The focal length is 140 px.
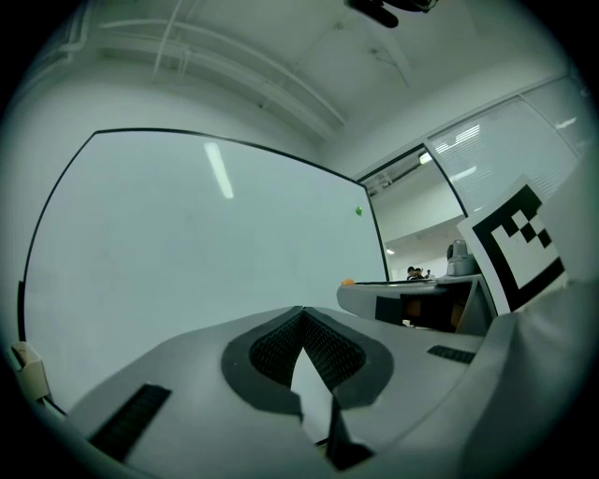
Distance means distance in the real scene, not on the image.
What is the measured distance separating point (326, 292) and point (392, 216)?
306.1 cm

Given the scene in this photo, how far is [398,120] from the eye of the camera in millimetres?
1139

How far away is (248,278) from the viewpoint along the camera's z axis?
0.892 ft

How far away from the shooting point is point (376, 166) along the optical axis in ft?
4.474

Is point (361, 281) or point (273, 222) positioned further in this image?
point (361, 281)

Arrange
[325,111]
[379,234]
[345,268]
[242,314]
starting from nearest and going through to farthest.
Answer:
1. [242,314]
2. [345,268]
3. [379,234]
4. [325,111]

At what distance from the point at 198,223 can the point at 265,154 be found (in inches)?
11.72

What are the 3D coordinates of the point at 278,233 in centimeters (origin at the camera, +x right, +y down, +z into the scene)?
(-5.4, -1.0, 33.7)

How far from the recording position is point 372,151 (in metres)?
1.374

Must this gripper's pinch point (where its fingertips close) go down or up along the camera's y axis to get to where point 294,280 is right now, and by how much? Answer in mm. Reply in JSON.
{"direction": "down", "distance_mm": 44}

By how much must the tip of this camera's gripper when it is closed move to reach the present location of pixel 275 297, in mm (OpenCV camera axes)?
(-60, 72, 171)

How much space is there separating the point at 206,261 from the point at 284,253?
0.557ft

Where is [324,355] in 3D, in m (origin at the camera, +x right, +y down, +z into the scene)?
(0.015, 0.077, 0.075)

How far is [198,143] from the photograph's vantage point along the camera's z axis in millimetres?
320

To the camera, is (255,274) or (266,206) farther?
(266,206)

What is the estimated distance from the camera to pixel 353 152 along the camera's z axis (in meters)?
1.577

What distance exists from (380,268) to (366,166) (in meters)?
1.391

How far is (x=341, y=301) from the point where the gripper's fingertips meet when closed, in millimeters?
50

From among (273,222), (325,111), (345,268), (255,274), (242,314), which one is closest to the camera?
(242,314)

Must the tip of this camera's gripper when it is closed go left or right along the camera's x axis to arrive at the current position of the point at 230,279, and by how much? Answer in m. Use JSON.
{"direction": "left", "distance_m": 0.146}

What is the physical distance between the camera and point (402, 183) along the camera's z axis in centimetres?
255.5

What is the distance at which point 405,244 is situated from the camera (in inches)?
115.22

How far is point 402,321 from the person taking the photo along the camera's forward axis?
0.278 ft

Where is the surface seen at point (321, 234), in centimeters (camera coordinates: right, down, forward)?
(5.9, -0.9, 39.3)

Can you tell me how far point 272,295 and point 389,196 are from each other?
3.390 metres

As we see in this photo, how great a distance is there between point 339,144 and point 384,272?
198.8cm

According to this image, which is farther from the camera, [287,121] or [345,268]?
[287,121]
